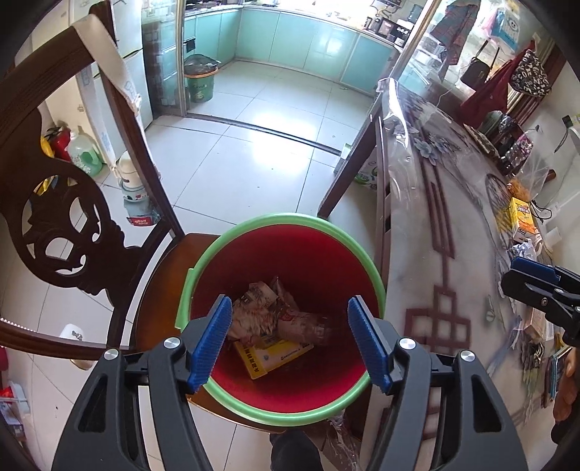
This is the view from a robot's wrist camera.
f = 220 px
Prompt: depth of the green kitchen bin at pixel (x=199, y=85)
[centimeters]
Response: 125.2 cm.

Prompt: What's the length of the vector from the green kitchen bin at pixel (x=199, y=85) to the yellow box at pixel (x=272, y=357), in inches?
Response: 69.8 in.

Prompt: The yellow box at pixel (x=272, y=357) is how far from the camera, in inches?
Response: 13.7 in.

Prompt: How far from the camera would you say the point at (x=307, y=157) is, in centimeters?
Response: 129.4 cm.

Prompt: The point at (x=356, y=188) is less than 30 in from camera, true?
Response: No.

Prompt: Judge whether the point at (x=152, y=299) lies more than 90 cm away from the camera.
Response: No.

